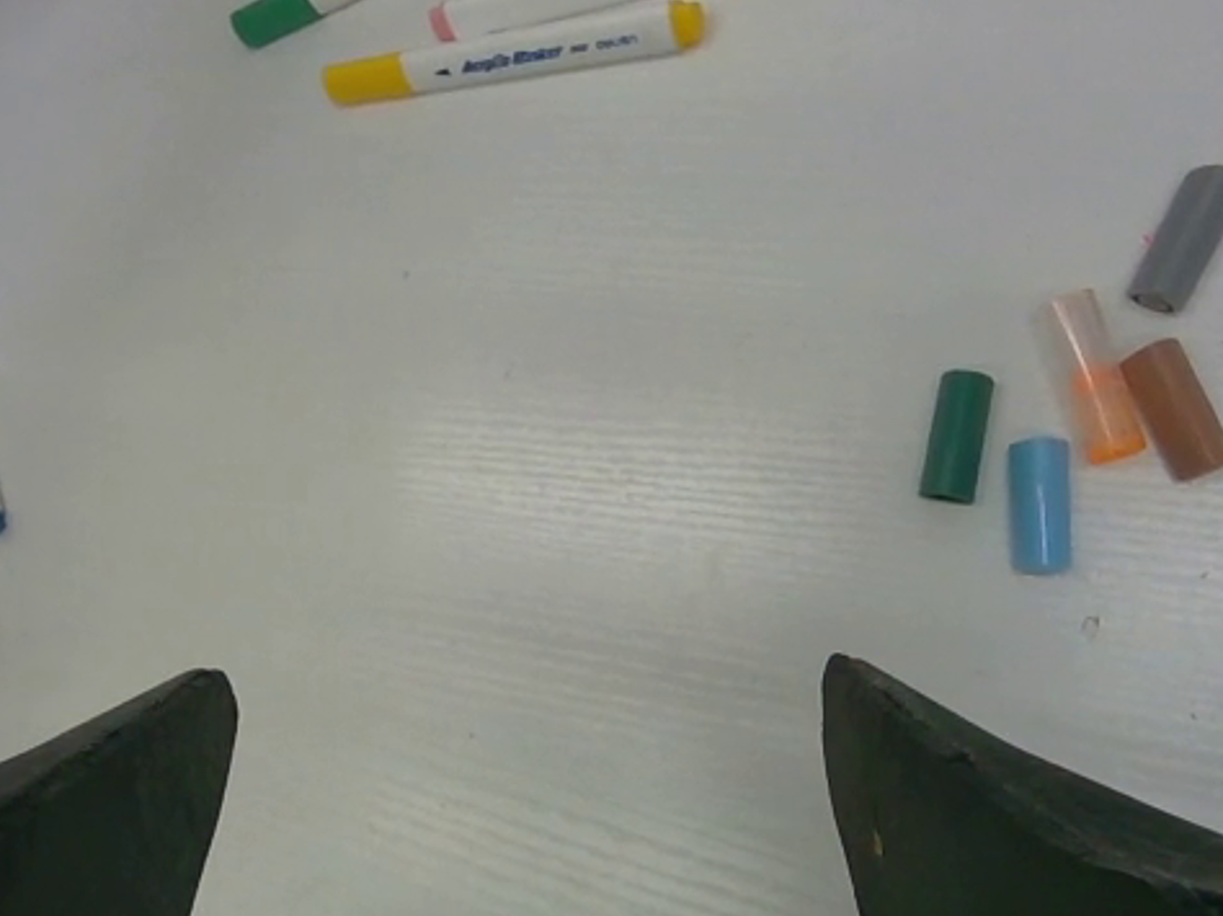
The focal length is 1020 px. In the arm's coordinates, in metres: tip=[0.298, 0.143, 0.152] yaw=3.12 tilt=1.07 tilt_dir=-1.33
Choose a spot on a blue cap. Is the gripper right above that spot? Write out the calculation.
Blue cap: pixel (1038, 463)
Spot straight below the gripper: (748, 686)
Error right in the picture ≈ 0.071 m
Error up in the picture ≈ 0.050 m
Picture right, in the arm's axes = (cos(yaw), sin(yaw)) = (cos(3.12), sin(3.12)) = (-1.000, 0.022)
Picture up, in the arm's axes = (-sin(yaw), cos(yaw)) = (-0.022, -1.000)
Move = error right × picture right + error up × picture up = 0.071 × (-1.000, 0.022) + 0.050 × (-0.022, -1.000) = (-0.072, -0.048) m
New position = tip + move = (0.298, 0.143) + (-0.072, -0.048) = (0.226, 0.095) m
Length of the move = √((-0.072)² + (-0.048)²) = 0.087 m
Lined up (within 0.02 m)? 0.087 ≥ 0.02, so no
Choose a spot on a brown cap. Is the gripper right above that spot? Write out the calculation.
Brown cap: pixel (1170, 398)
Spot straight below the gripper: (748, 686)
Error right in the picture ≈ 0.098 m
Error up in the picture ≈ 0.060 m
Picture right, in the arm's axes = (cos(yaw), sin(yaw)) = (cos(3.12), sin(3.12)) = (-1.000, 0.022)
Picture up, in the arm's axes = (-sin(yaw), cos(yaw)) = (-0.022, -1.000)
Move = error right × picture right + error up × picture up = 0.098 × (-1.000, 0.022) + 0.060 × (-0.022, -1.000) = (-0.099, -0.058) m
New position = tip + move = (0.298, 0.143) + (-0.099, -0.058) = (0.199, 0.085) m
Length of the move = √((-0.099)² + (-0.058)²) = 0.115 m
Lined up (within 0.02 m)? 0.115 ≥ 0.02, so no
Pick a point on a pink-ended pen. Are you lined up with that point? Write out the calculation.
Pink-ended pen: pixel (558, 3)
Spot straight below the gripper: (748, 686)
Error right in the picture ≈ -0.043 m
Error up in the picture ≈ 0.194 m
Picture right, in the arm's axes = (cos(yaw), sin(yaw)) = (cos(3.12), sin(3.12)) = (-1.000, 0.022)
Picture up, in the arm's axes = (-sin(yaw), cos(yaw)) = (-0.022, -1.000)
Move = error right × picture right + error up × picture up = -0.043 × (-1.000, 0.022) + 0.194 × (-0.022, -1.000) = (0.039, -0.195) m
New position = tip + move = (0.298, 0.143) + (0.039, -0.195) = (0.337, -0.052) m
Length of the move = √(0.039² + (-0.195)²) = 0.199 m
Lined up (within 0.02 m)? 0.199 ≥ 0.02, so no
